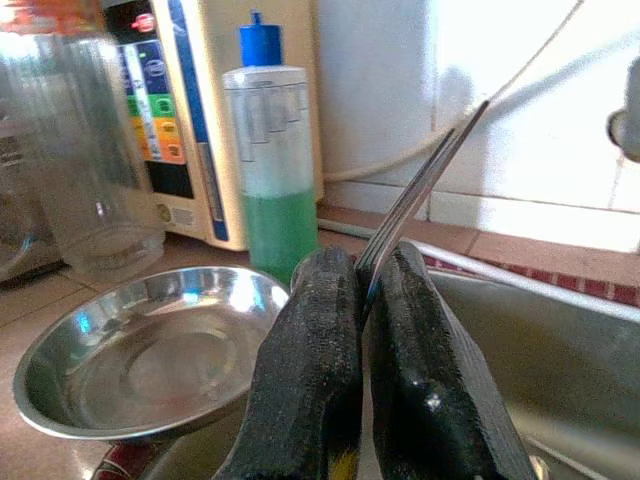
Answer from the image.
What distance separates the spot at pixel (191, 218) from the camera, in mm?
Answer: 368
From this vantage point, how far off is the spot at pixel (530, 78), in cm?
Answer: 34.0
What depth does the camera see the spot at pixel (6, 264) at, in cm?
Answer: 35.1
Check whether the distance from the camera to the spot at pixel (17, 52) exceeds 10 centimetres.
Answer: Yes
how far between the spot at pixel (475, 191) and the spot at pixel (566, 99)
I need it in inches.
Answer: 4.3
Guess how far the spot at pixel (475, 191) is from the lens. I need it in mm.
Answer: 401
